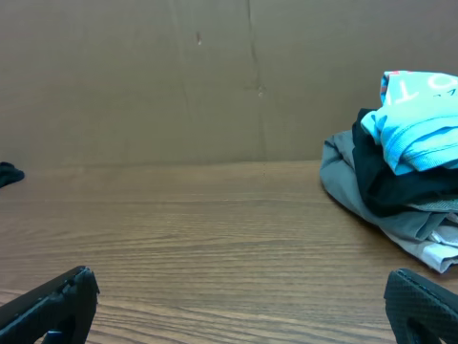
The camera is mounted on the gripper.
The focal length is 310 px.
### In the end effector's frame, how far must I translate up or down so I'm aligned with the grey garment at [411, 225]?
Move the gripper 11.8 centimeters down.

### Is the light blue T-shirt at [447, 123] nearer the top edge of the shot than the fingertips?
Yep.

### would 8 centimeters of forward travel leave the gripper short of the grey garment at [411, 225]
yep

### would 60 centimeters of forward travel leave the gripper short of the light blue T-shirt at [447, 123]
nope

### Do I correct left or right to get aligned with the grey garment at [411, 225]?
Going by the photo, right.

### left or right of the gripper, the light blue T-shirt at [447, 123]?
Right, I think.

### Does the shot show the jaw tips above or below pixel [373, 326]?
The jaw tips appear above pixel [373, 326] in the shot.

